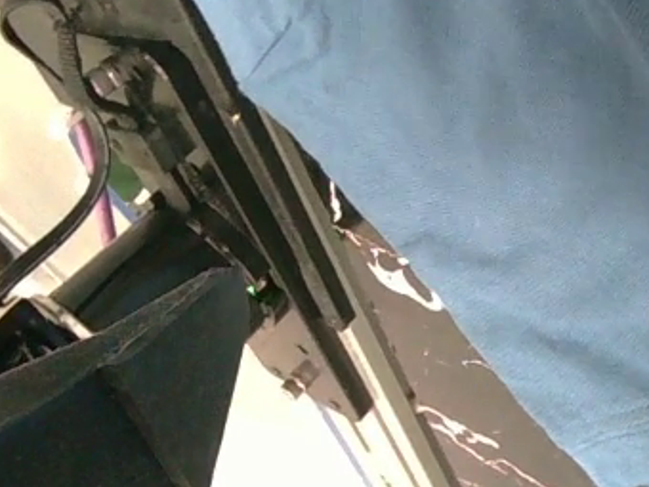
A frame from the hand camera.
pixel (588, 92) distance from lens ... 142 millimeters
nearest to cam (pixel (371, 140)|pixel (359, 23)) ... pixel (359, 23)
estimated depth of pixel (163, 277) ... 298 millimeters
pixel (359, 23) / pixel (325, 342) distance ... 204 millimeters
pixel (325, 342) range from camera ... 357 millimeters
